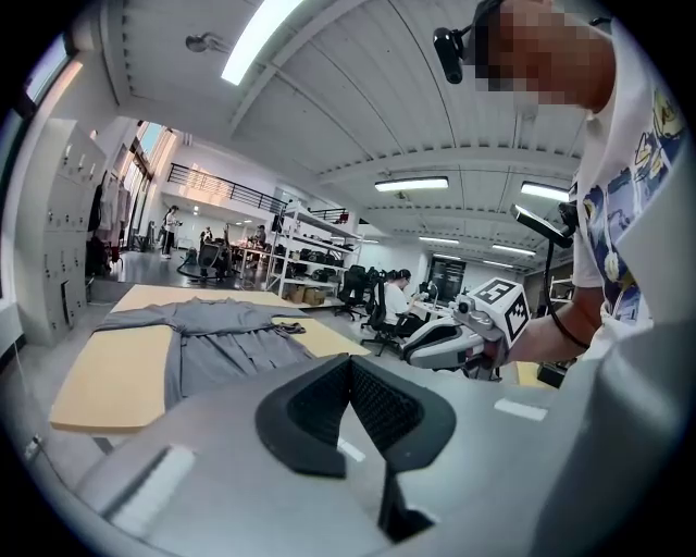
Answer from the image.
**Taking depth into account, what's the distance between the point at (328,277) and the point at (385,313)?
A. 1.43 m
B. 2.01 m
C. 1.02 m**
B

**Range to the point at (275,153)?
A. 3.59 m
B. 2.45 m
C. 5.26 m**
B

**Next: the point at (244,336) or the point at (328,277), which is closer to the camera?
A. the point at (244,336)
B. the point at (328,277)**
A

